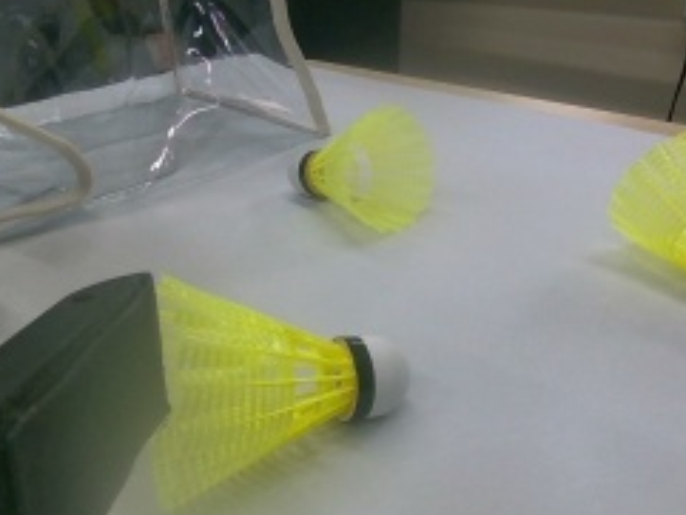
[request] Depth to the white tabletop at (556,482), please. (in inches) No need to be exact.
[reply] 7in
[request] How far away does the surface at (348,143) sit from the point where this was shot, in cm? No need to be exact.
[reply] 33cm
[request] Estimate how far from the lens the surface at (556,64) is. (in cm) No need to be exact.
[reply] 155cm
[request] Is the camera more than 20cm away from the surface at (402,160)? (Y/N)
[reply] Y
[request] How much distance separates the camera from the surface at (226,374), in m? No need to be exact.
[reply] 0.17m
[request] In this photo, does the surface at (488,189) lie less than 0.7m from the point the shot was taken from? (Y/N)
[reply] Y
